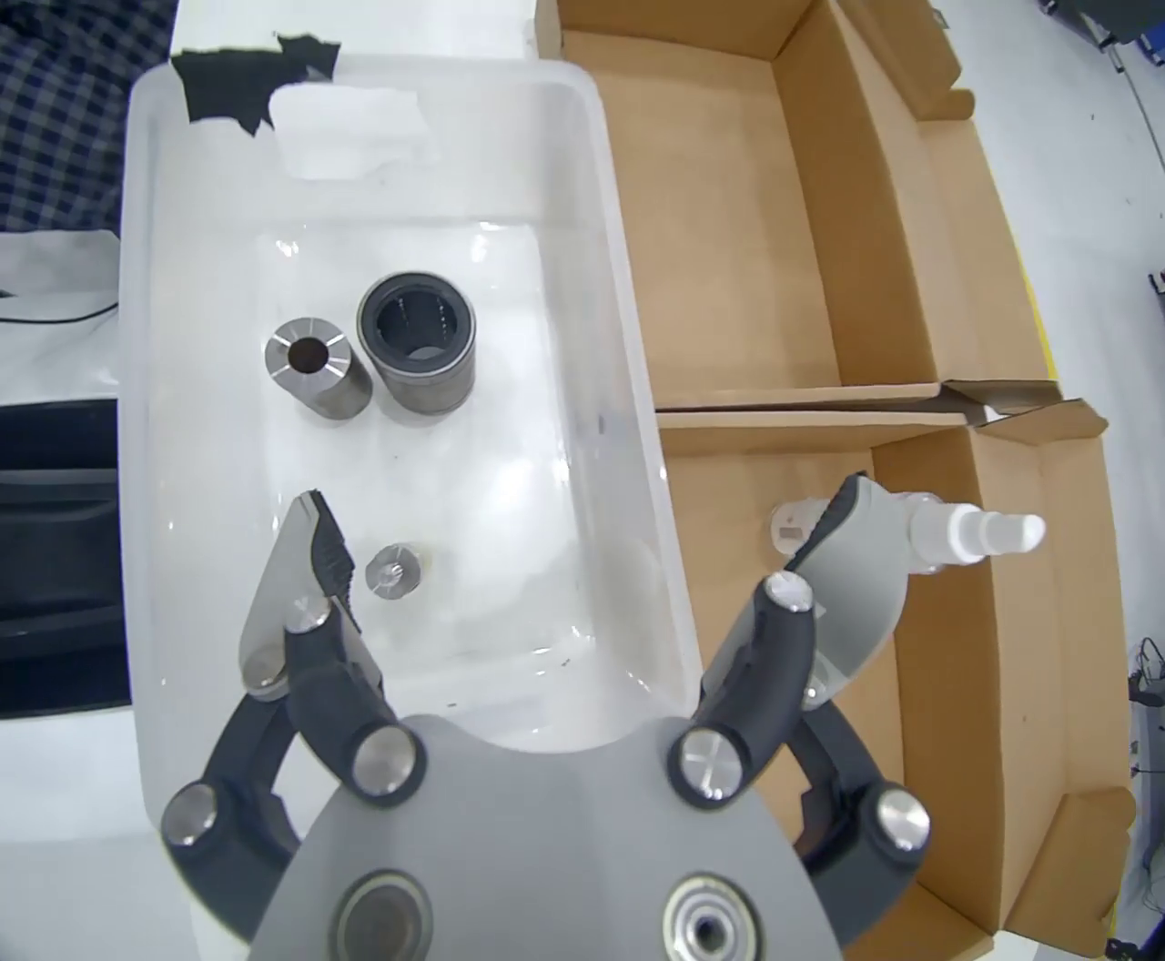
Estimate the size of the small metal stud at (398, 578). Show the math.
Actual size ~ 2.4 cm
Edges: (378, 554), (410, 592)
Size in pixels = sqrt((410 - 378)**2 + (592 - 554)**2) = 50 px
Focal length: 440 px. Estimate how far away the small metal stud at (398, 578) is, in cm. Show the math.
Depth = focal length * actual size / size in pixels = 440 * 2.4 / 50 = 21.1 cm
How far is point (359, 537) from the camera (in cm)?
24.3
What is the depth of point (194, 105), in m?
0.172
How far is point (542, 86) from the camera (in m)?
0.194
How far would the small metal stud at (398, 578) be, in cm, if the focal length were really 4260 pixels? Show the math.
Depth = focal length * actual size / size in pixels = 4260 * 2.4 / 50 = 204.5 cm
